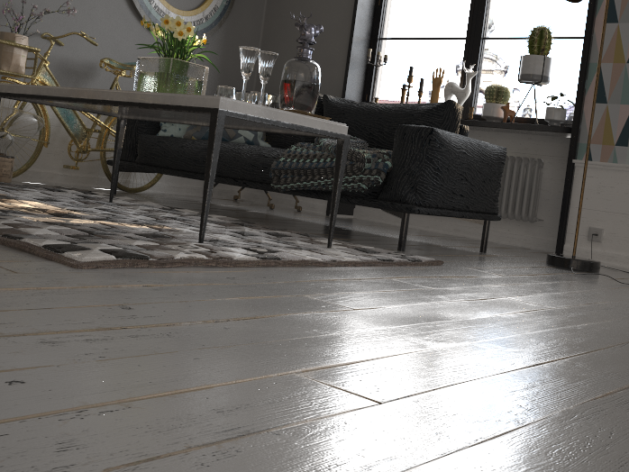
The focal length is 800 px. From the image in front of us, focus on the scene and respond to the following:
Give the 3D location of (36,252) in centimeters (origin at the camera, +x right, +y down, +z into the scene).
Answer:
(-70, 4, 200)

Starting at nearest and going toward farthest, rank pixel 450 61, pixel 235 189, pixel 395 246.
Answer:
pixel 395 246 → pixel 235 189 → pixel 450 61

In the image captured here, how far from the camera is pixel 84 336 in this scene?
1.25 metres

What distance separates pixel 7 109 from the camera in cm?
430

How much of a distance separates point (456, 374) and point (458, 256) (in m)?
2.54

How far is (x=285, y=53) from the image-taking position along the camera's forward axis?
632 centimetres

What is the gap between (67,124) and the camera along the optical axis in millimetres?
5005

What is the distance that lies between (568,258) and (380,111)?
1.27 metres

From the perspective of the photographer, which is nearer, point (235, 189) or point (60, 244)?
point (60, 244)

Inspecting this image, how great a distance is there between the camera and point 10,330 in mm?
1215

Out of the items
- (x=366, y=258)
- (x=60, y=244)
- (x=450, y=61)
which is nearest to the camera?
(x=60, y=244)

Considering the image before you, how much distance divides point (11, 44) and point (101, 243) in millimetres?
2852

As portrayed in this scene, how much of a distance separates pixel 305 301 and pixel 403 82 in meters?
41.4

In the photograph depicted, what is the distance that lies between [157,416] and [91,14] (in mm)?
4803

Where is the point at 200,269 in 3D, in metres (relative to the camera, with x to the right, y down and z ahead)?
(-0.31, 0.09, 2.16)

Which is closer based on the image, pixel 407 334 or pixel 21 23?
pixel 407 334

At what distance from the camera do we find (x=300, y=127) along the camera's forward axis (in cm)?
290

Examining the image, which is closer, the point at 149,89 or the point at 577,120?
the point at 149,89

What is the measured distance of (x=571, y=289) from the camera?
9.87 feet

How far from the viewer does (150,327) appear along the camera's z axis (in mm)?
1381

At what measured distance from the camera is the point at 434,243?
445 cm

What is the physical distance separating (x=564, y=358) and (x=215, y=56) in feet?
16.3

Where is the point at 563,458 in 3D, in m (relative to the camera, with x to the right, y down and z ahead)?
(0.30, 0.26, 0.99)
